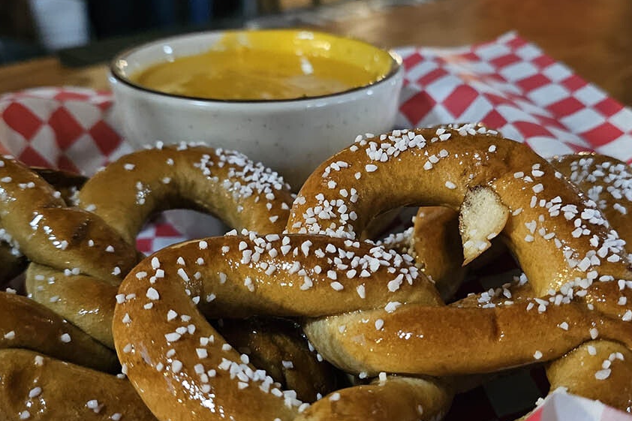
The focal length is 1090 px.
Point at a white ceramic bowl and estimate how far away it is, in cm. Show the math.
Position in the image: (254, 118)
Opposite edges: (115, 97), (393, 121)
Apparent size = √((393 - 115)² + (121 - 97)²) = 279 px
Real size ≈ 9.0 cm
Distance = focal length × real size / apparent size = 1090 × 9.0 / 279 = 35.2 cm
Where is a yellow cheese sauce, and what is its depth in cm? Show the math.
Position in the image: (269, 67)
Opposite edges: (131, 76), (391, 59)
Apparent size = √((391 - 131)² + (76 - 59)²) = 261 px
Real size ≈ 9.6 cm
Distance = focal length × real size / apparent size = 1090 × 9.6 / 261 = 40.1 cm
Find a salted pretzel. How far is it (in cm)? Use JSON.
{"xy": [534, 238], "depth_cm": 28.2}
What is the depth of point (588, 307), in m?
0.26
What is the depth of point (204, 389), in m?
0.24
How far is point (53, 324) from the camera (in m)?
0.27
